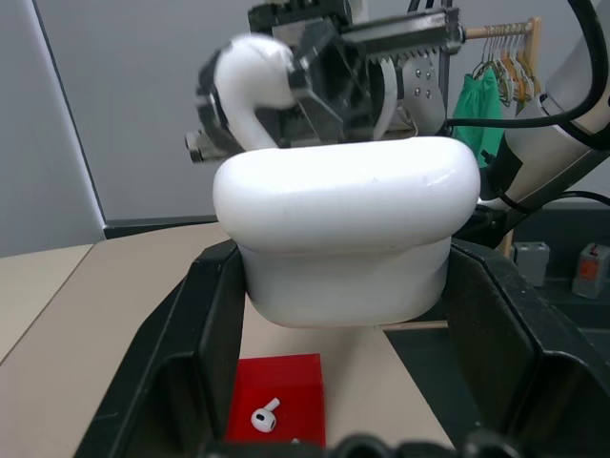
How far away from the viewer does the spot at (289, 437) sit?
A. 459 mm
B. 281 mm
B

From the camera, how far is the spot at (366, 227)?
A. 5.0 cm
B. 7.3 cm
B

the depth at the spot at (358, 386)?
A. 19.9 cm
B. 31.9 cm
B

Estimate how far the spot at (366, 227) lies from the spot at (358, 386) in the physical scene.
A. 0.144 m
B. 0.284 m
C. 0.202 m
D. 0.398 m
B

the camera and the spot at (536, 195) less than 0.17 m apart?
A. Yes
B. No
B

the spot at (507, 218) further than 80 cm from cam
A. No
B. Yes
A

